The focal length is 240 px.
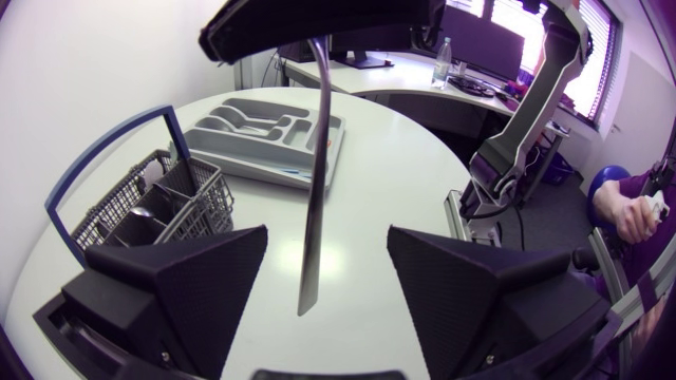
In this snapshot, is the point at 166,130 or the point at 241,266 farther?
the point at 166,130

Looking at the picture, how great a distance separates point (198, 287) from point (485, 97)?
1620mm

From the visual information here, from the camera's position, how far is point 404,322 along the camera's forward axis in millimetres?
263

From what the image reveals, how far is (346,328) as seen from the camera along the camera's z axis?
0.26 m

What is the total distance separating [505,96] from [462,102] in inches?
28.64

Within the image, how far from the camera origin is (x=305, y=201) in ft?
1.41

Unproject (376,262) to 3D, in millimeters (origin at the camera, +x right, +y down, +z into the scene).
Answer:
(73, 136, 339)

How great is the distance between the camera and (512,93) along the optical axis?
4.714 ft

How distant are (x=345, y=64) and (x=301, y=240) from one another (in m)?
1.19

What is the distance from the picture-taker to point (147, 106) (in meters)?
0.63

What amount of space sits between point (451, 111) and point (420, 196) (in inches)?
80.48

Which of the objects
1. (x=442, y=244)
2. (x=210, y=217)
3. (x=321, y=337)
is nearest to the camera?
(x=442, y=244)

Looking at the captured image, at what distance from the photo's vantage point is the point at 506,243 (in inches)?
49.80

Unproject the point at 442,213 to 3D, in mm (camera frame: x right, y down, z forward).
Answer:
(223, 81, 428)

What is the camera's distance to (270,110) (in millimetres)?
648

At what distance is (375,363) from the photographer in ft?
0.71

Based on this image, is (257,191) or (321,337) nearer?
(321,337)
